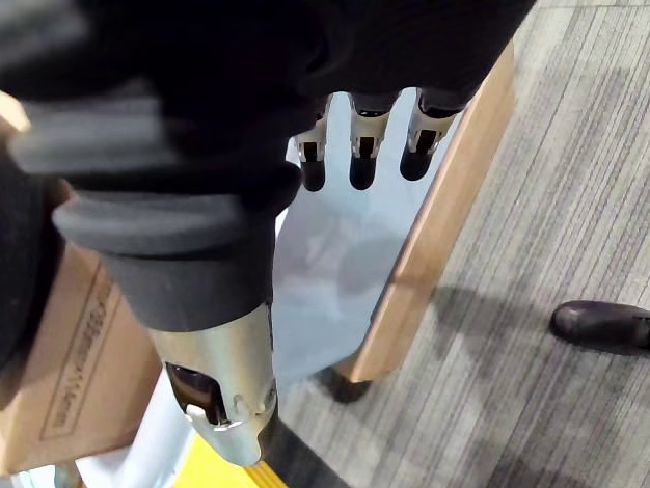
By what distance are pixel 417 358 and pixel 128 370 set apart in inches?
20.80

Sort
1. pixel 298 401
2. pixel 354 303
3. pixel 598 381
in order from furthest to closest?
pixel 298 401 → pixel 598 381 → pixel 354 303

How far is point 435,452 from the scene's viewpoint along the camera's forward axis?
1.805 ft

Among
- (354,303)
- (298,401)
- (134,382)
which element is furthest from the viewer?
(298,401)

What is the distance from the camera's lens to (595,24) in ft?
1.85

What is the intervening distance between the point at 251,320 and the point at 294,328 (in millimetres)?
223

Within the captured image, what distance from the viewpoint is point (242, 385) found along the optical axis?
74 millimetres

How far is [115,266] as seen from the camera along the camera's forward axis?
59mm

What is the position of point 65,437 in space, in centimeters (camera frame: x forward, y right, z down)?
(17.6, -15.5, 11.6)

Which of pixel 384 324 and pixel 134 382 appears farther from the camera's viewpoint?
pixel 384 324

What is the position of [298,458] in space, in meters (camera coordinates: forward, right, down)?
(0.686, -0.059, 0.484)

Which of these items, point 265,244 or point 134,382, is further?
point 134,382

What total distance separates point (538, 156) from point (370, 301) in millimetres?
412

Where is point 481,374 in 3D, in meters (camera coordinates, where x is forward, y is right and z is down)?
(0.541, 0.270, 0.225)

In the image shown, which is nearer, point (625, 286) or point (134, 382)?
point (134, 382)

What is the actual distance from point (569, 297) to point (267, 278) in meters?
0.60

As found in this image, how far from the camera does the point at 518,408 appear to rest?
0.51 metres

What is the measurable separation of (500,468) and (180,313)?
0.64 m

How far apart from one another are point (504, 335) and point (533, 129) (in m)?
0.37

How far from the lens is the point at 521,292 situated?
538 mm

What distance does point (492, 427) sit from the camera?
51.6 centimetres

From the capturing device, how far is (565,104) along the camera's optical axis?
0.56 metres

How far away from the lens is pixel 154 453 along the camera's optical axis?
17.5 centimetres
